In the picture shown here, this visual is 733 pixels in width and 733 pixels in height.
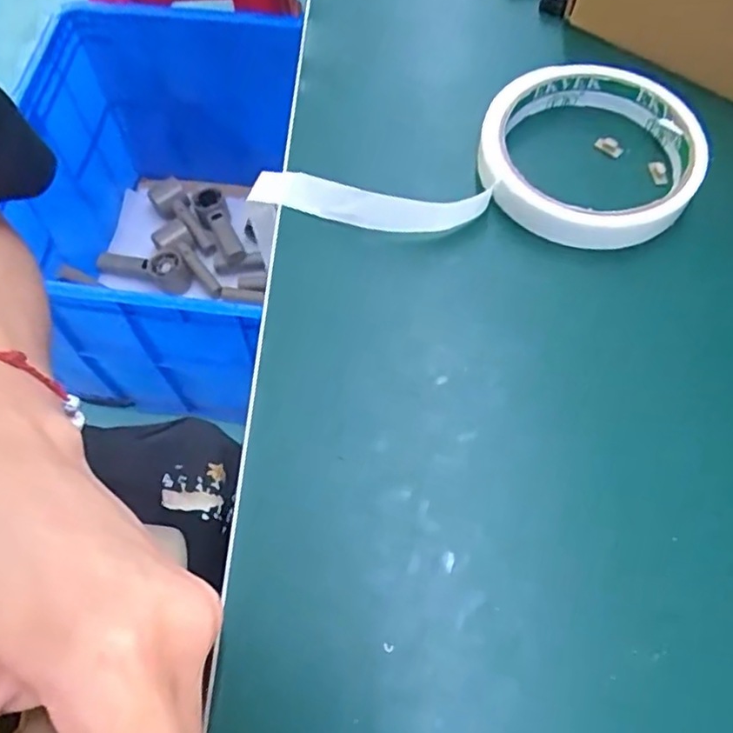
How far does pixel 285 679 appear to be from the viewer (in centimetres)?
19.3

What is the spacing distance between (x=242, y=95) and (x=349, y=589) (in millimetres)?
1021

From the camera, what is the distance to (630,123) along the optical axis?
30.4 cm

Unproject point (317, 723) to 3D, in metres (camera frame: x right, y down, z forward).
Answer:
(-0.015, 0.111, 0.188)

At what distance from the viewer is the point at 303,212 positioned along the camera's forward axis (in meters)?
0.28

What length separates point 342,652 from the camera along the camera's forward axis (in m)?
0.20

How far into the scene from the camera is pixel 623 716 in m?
0.19

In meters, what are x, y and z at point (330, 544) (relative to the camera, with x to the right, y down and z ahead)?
(-0.012, 0.061, 0.211)

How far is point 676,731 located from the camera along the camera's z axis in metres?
0.19

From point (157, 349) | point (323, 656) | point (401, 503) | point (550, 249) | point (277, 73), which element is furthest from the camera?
point (277, 73)

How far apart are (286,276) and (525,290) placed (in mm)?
100

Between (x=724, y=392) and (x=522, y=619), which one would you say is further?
(x=724, y=392)

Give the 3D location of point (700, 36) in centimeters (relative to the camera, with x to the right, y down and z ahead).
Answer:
(14.7, -14.4, 29.6)

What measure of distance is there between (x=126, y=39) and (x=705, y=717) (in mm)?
1042

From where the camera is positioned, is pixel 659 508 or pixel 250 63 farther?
pixel 250 63

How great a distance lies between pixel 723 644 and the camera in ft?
0.65

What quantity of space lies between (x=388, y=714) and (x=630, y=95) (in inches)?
10.98

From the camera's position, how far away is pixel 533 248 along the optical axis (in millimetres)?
277

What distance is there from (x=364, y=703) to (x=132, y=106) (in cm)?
102.1

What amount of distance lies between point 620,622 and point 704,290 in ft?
0.46

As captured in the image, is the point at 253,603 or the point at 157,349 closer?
the point at 253,603

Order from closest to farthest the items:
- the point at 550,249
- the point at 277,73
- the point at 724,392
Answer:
the point at 724,392 → the point at 550,249 → the point at 277,73

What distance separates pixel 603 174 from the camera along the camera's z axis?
30.5cm
